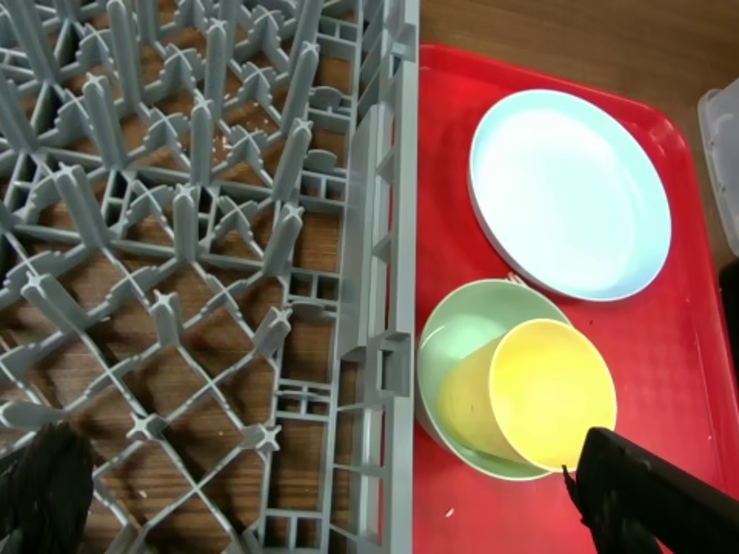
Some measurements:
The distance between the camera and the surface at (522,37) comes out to 480 millimeters.
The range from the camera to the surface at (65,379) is 266 millimeters.
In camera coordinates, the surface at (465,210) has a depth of 391 millimeters.
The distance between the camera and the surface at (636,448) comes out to 84 millimeters.
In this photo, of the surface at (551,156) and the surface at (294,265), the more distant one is the surface at (551,156).
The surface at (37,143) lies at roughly 286 millimeters from the camera.
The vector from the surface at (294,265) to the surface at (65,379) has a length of 151 millimeters.
